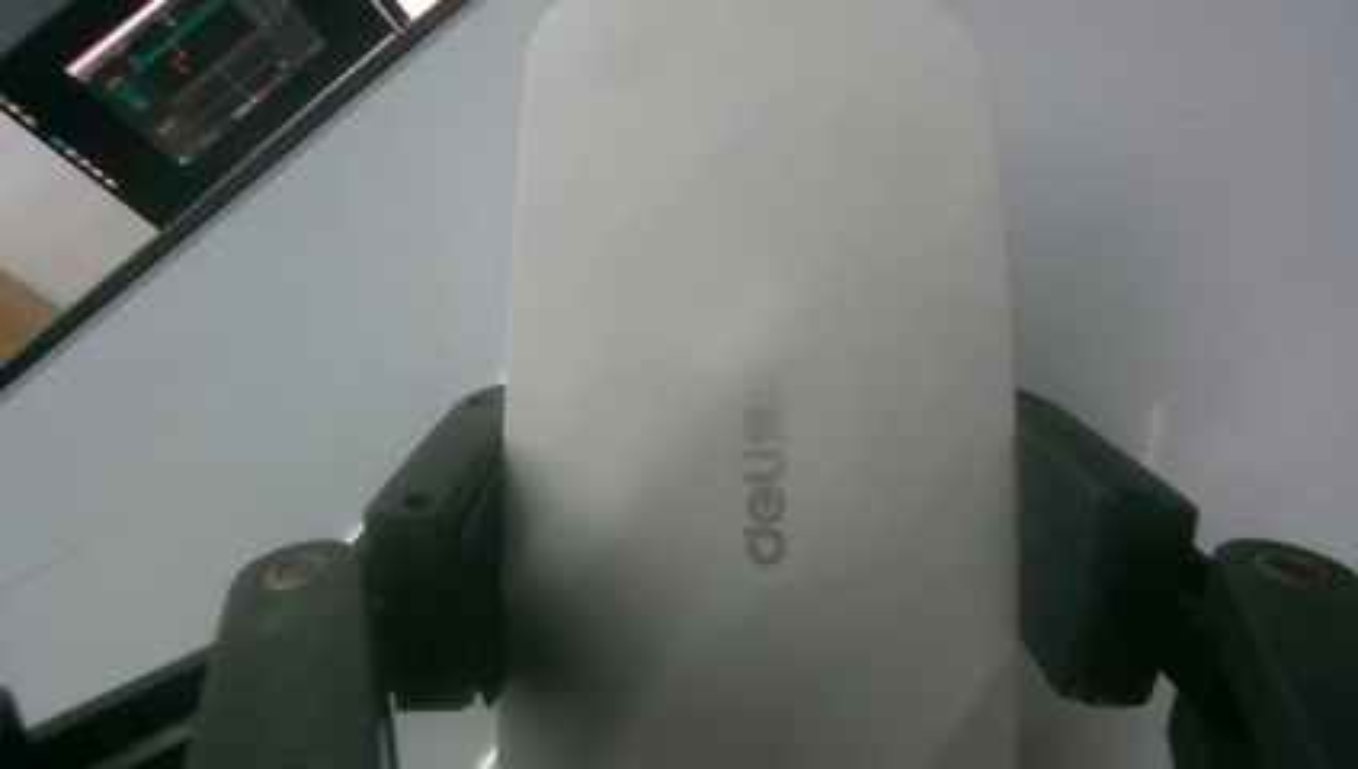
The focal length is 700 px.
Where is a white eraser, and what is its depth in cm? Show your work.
Pixel: (760, 322)
Edges: (507, 384), (1010, 384)
Apparent size = 1010 − 507 = 503 px
Physical size ≈ 6.3 cm
Depth = focal length × physical size / apparent size = 700 × 6.3 / 503 = 8.8 cm
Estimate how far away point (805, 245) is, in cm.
8.7
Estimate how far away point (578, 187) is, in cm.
8.9
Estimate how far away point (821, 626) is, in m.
0.083
